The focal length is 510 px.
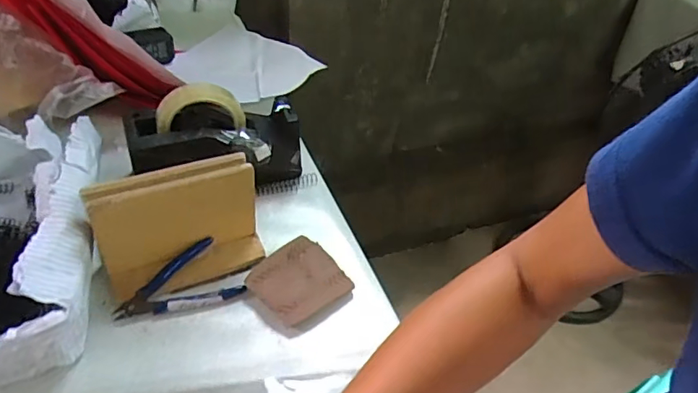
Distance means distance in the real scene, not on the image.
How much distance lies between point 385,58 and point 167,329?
0.950m

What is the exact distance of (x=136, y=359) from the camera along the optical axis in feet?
1.574

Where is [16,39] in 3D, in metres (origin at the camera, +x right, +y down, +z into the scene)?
(-0.390, -0.184, 0.595)

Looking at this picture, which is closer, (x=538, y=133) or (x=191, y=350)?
(x=191, y=350)

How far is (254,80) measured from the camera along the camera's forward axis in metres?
0.811

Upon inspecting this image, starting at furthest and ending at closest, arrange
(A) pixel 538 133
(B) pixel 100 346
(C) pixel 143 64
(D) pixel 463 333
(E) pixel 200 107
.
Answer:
(A) pixel 538 133
(C) pixel 143 64
(E) pixel 200 107
(B) pixel 100 346
(D) pixel 463 333

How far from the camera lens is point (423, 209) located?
170.0 cm

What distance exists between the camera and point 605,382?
1407 mm

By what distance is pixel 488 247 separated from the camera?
72.32 inches

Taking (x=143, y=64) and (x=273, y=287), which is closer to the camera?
(x=273, y=287)

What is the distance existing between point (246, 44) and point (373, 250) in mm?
907

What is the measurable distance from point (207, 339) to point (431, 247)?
53.12 inches

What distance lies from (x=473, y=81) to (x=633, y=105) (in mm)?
511

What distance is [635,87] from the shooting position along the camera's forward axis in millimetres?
1155

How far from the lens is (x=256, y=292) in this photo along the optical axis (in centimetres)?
53.3

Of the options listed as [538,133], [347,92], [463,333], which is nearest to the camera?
[463,333]

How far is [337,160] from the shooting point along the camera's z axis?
1.411m

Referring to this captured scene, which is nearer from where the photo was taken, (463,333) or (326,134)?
(463,333)

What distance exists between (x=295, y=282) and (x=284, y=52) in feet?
1.683

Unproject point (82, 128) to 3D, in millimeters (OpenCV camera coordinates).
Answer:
(-296, -75, 563)

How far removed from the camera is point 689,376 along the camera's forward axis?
244 millimetres

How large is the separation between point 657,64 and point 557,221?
1.035m

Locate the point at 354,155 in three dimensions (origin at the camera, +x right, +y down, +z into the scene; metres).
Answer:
(0.015, -0.115, 1.426)
